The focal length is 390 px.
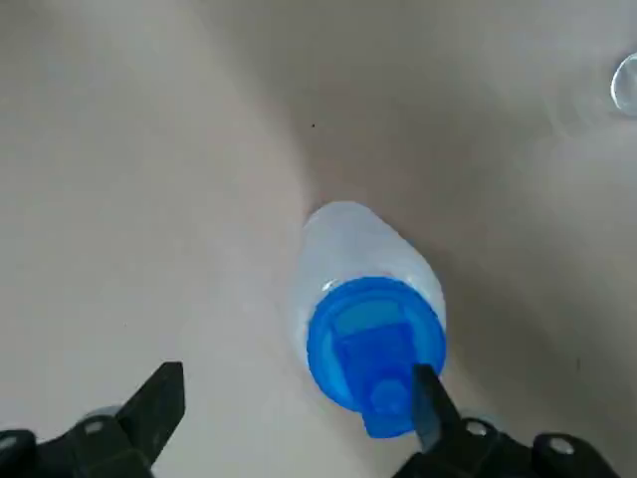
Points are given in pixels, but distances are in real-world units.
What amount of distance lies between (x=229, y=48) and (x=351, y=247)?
27.0 centimetres

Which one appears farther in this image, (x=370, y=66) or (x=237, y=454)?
(x=237, y=454)

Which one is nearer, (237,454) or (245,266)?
(245,266)

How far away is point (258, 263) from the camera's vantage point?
412mm

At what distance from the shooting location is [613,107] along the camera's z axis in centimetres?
38.1

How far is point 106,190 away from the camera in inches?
15.67

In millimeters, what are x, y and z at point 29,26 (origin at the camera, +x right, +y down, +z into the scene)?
(-279, -209, 369)

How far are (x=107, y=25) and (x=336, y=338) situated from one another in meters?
0.387

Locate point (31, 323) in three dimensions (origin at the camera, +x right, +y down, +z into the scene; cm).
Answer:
(-32.1, 8.7, 42.5)

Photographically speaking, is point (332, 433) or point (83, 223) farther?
point (332, 433)

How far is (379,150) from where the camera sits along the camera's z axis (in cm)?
39.0

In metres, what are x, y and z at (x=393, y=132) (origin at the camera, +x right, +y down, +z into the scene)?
(0.074, -0.112, 0.387)

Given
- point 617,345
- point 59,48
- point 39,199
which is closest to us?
point 59,48

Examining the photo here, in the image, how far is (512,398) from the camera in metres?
0.441

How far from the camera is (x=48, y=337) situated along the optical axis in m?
0.428

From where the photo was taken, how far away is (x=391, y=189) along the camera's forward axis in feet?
1.304

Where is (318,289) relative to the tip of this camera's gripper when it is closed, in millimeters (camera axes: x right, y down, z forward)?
(8, -29, 29)

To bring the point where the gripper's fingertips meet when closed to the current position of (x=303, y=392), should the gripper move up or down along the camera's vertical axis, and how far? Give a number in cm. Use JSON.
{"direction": "down", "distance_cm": 11.9}

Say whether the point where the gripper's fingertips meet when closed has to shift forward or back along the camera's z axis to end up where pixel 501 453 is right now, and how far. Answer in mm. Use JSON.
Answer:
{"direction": "back", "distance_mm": 65}

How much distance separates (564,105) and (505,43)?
0.282 ft

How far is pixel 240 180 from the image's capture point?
1.299ft

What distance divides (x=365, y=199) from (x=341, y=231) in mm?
136

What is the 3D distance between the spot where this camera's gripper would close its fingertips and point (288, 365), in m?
0.293

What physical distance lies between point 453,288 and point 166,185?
322mm

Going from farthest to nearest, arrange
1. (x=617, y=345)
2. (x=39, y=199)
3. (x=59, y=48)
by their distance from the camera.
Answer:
(x=617, y=345), (x=39, y=199), (x=59, y=48)

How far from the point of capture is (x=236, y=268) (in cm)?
41.3

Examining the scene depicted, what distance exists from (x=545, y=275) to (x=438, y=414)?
1.222 feet
